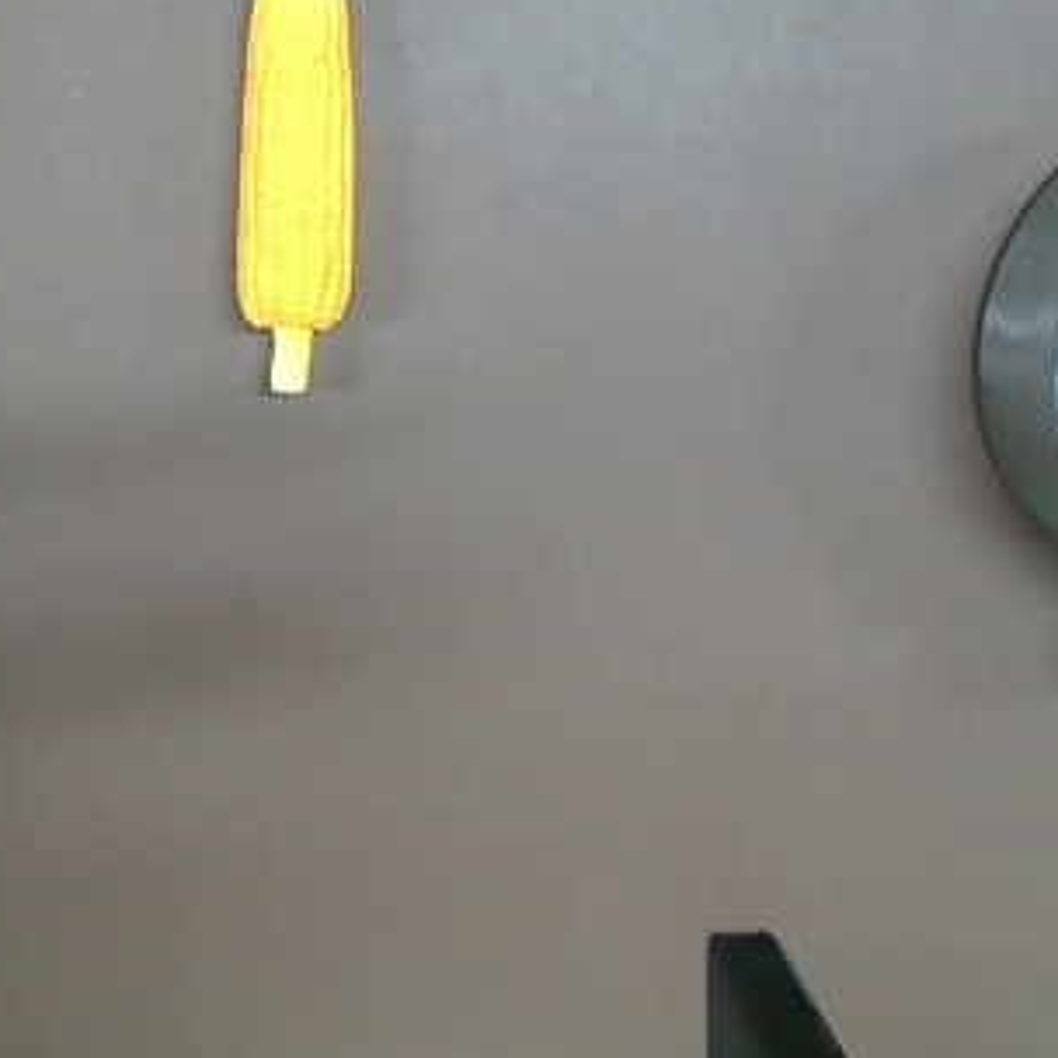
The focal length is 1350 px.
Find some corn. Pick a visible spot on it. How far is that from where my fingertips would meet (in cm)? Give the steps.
Where the fingertips would meet: pixel (316, 955), depth ~ 16.4 cm
Corn: pixel (301, 147), depth ~ 55.8 cm
Forward = object depth - fingertip depth = 55.8 - 16.4 = 39.4 cm
Right of the fingertips ~ -3.2 cm
Down from the fingertips ~ -19.1 cm
Straight-line distance = sqrt(forward**2 + right**2 + down**2) = sqrt(39.4**2 + (-3.2)**2 + (-19.1)**2) = 43.9 cm
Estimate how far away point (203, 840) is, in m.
0.661
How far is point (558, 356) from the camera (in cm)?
61.7
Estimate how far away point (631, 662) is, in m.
0.644
